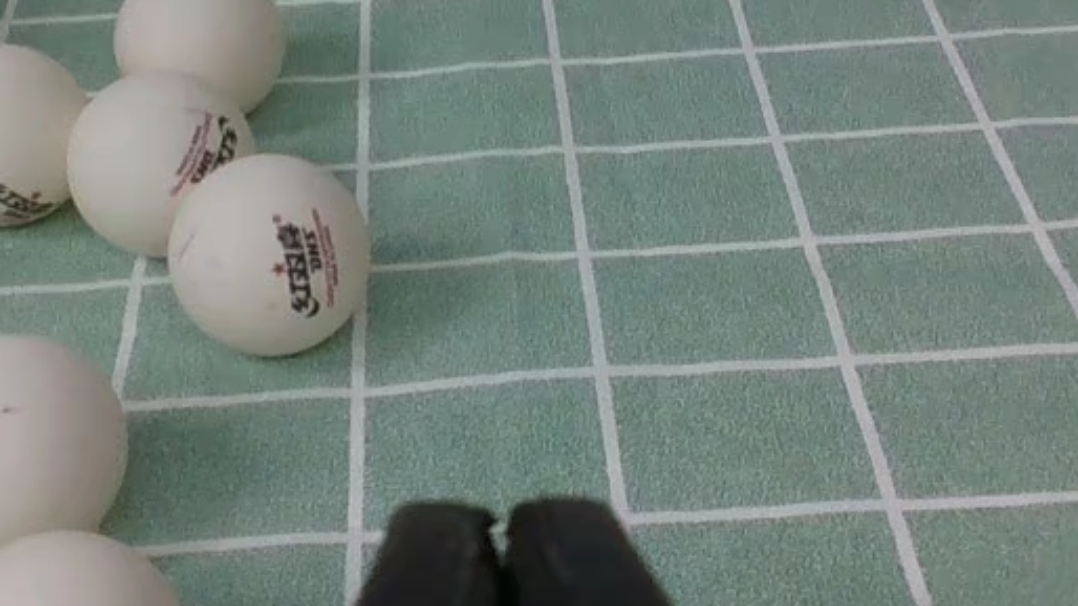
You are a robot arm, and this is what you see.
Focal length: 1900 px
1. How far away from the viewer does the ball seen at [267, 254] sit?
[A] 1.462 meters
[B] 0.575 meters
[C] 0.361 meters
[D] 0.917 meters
[C]
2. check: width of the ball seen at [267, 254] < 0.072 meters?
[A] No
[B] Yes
[B]
